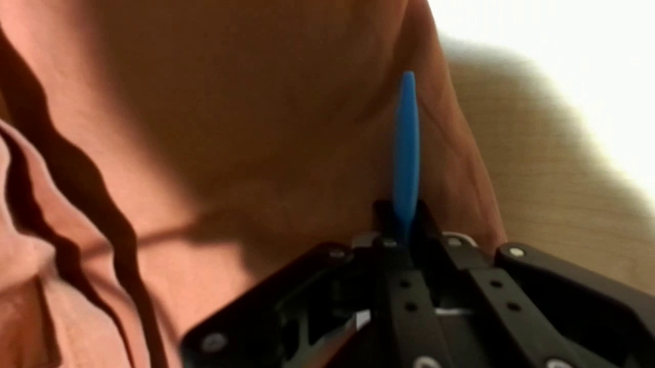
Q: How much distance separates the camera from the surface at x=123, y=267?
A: Close to 18.9 cm.
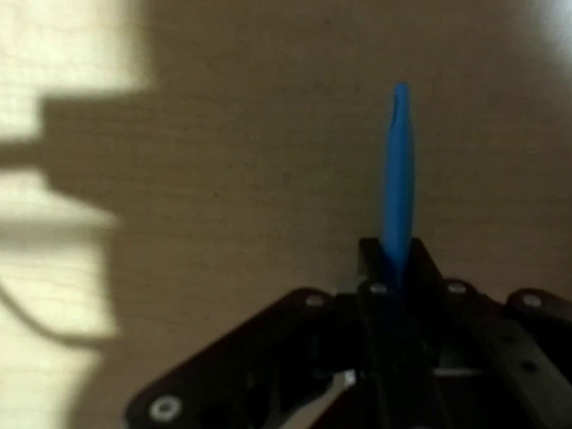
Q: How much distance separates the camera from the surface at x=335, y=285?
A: Close to 19.3 cm.
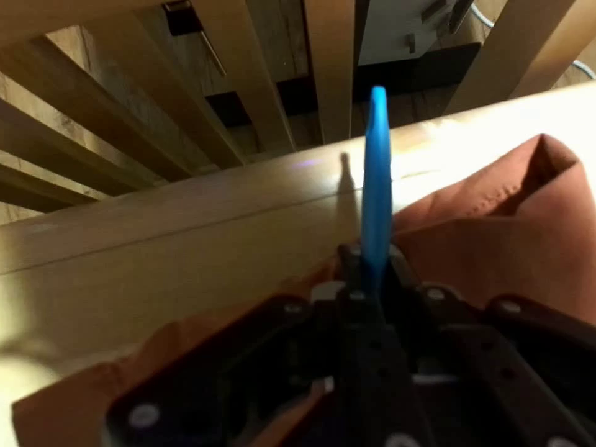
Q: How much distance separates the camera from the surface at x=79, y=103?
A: Close to 23.8 cm.
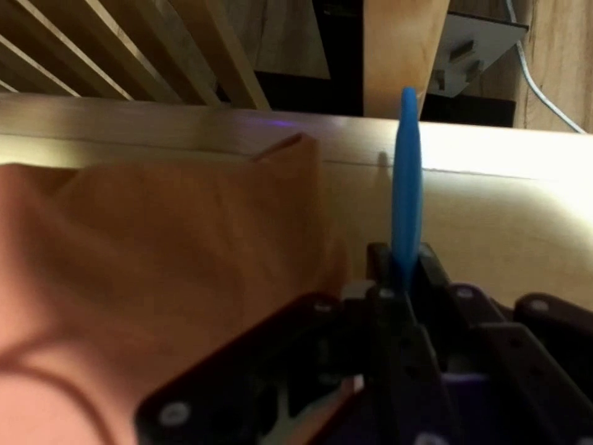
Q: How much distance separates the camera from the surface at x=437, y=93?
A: Close to 87.6 cm.
